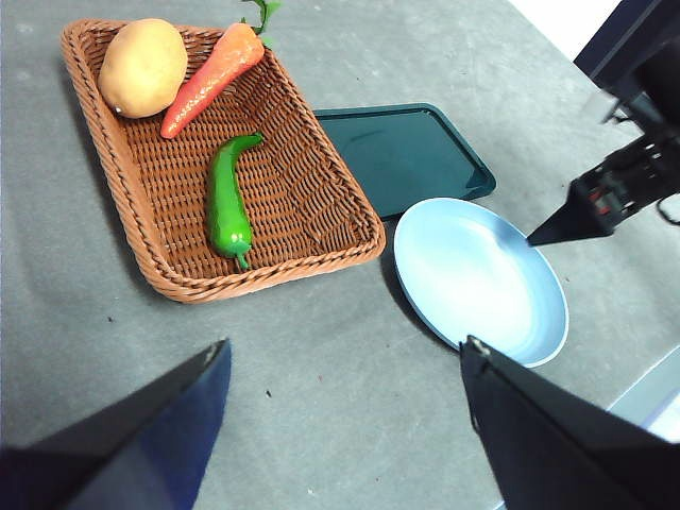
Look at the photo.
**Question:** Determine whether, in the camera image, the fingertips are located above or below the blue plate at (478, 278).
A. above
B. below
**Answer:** B

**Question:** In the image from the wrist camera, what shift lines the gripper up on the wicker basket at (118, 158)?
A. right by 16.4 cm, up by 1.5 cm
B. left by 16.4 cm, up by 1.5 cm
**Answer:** B

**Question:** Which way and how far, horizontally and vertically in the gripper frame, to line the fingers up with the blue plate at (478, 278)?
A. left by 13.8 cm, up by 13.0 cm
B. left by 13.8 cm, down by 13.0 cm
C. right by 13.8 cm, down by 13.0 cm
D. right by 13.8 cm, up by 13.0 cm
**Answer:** C

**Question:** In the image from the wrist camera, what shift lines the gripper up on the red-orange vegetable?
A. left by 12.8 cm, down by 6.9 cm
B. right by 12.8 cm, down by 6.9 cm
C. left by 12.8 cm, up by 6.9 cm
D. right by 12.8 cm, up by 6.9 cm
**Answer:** C

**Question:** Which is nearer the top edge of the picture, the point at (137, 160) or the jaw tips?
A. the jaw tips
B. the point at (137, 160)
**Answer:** B

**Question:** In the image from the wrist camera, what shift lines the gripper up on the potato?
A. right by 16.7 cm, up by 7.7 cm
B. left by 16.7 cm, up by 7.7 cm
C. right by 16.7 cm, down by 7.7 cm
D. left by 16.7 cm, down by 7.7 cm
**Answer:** B

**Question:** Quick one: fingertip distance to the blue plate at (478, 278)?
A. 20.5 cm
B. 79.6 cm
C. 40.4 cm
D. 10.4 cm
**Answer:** C

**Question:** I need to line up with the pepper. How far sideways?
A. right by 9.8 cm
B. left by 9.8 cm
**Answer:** B

